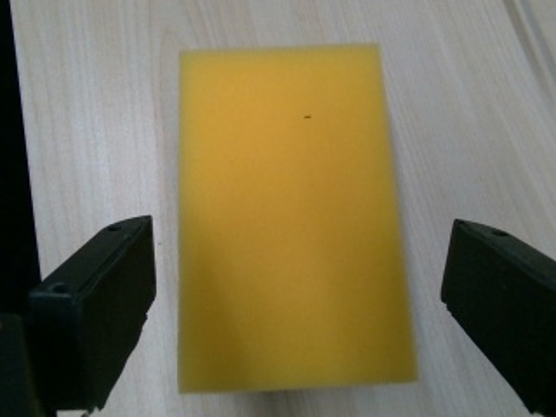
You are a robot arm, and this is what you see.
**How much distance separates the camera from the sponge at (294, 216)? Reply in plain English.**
The depth is 11.7 centimeters.

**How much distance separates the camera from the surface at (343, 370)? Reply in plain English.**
The depth is 11.0 centimeters.

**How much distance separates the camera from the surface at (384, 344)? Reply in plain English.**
The depth is 11.1 centimeters.

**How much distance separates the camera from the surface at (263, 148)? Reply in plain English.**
The depth is 12.2 centimeters.

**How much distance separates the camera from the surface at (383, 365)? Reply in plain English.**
The depth is 11.0 centimeters.

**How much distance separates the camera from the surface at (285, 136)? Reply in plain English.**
The depth is 12.3 centimeters.

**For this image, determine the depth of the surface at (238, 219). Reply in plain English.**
Depth: 11.7 centimeters.

